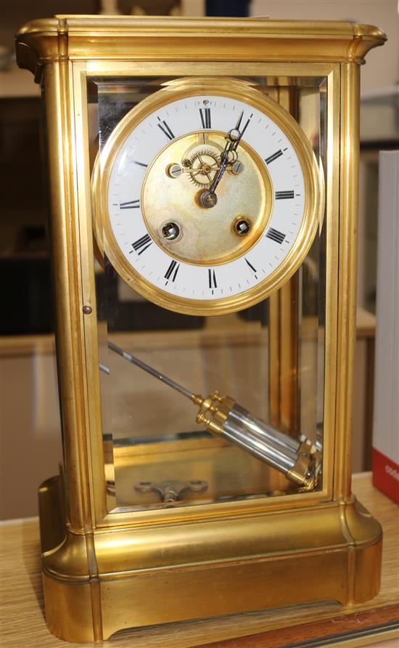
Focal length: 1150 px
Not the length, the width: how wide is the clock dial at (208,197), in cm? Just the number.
13.9

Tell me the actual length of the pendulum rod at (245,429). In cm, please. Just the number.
16.0

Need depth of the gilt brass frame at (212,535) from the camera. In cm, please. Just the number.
70.5

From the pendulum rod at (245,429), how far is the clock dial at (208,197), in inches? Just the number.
6.2

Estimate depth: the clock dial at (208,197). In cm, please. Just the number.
69.1

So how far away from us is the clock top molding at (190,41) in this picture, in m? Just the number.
0.662

